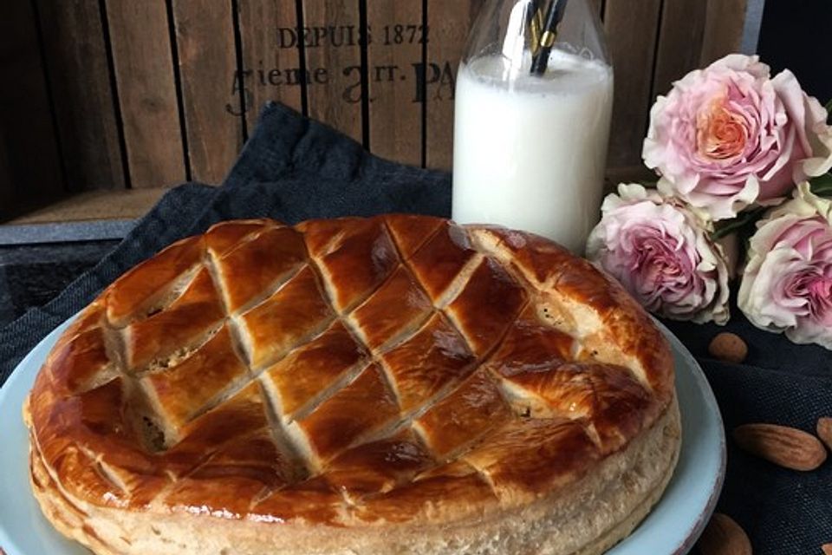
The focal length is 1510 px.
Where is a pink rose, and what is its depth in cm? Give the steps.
Position in the image: (661, 255)
Opposite edges: (604, 203), (727, 317)
Size in the image = √((727 − 604)² + (317 − 203)²) = 168 px
True size ≈ 4.9 cm
Distance from the camera = focal length × true size ÷ size in the image = 1510 × 4.9 ÷ 168 = 44.0 cm
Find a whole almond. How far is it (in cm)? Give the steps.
Position in the image: (782, 445)
Opposite edges: (734, 432), (825, 458)
Size in the image = √((825 − 734)² + (458 − 432)²) = 95 px
True size ≈ 2.4 cm
Distance from the camera = focal length × true size ÷ size in the image = 1510 × 2.4 ÷ 95 = 38.1 cm
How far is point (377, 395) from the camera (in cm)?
35.0
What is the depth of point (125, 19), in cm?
54.4
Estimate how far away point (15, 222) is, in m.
0.548
